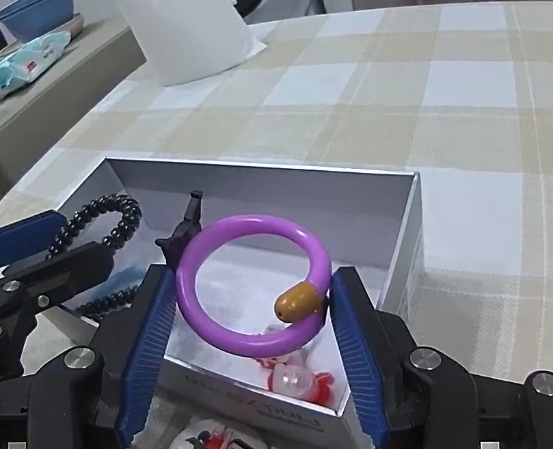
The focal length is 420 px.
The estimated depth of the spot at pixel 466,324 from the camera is 7 inches.
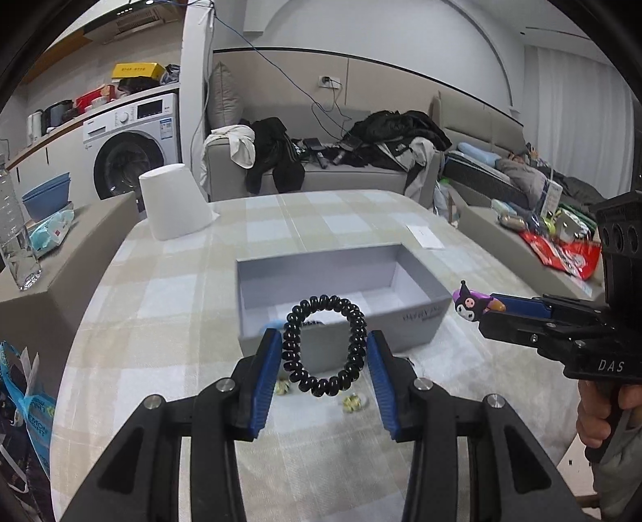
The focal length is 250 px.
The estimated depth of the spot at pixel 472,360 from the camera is 8 inches.
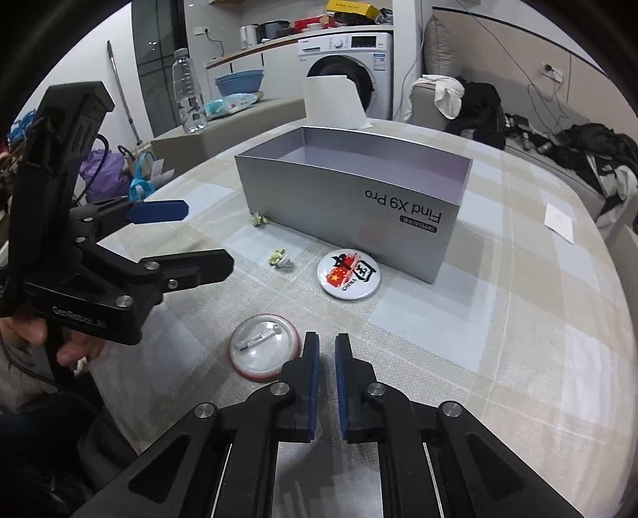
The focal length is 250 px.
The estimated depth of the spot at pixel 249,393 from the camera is 5 inches.
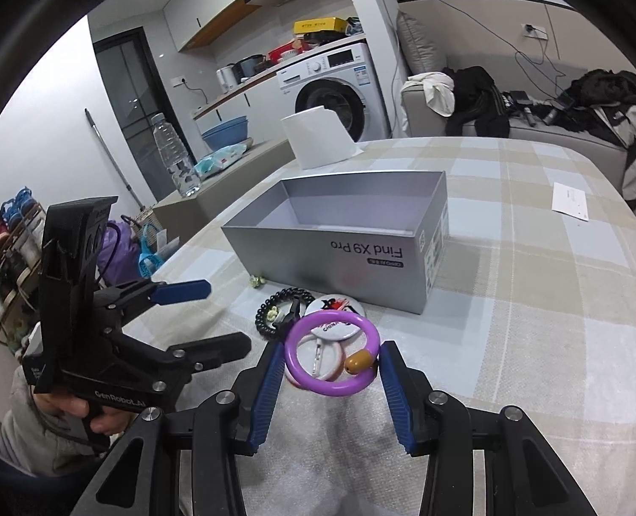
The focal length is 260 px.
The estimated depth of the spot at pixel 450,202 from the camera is 10 inches.
